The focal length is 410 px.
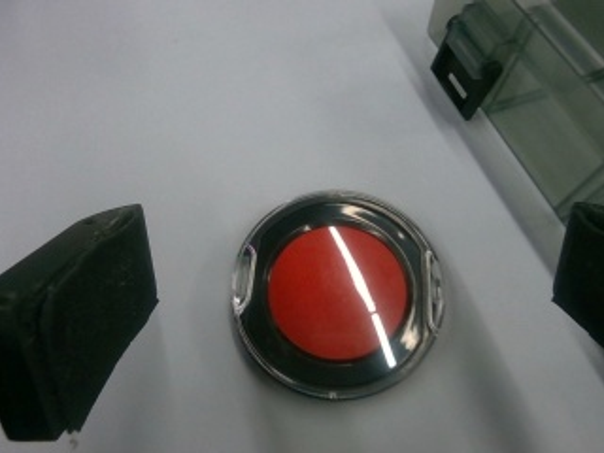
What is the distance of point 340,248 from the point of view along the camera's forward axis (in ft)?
0.41

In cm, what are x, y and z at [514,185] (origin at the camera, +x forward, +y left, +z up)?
(14.0, -7.5, 1.4)

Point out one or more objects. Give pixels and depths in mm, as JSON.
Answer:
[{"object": "round red button", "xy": [336, 293], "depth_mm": 118}]

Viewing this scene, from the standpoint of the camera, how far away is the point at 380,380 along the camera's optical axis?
10.7cm

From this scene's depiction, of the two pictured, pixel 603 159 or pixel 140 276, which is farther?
pixel 603 159

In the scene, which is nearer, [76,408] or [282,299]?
[76,408]

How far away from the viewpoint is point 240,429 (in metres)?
0.11

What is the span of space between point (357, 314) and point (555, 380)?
2.35 inches

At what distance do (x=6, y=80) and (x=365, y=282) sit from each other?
16.1 cm

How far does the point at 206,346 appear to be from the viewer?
0.392 feet

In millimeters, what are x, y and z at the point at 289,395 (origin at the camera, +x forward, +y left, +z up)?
(113, 3, -46)

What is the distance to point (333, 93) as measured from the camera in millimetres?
160

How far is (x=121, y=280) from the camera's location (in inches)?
3.03

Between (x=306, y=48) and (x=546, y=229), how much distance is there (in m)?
0.12

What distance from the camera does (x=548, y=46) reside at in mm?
113

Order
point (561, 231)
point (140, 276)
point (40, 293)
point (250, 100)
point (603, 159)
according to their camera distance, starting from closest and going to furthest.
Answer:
point (40, 293)
point (140, 276)
point (603, 159)
point (561, 231)
point (250, 100)

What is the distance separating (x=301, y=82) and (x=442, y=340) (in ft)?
0.36

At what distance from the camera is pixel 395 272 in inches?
4.72
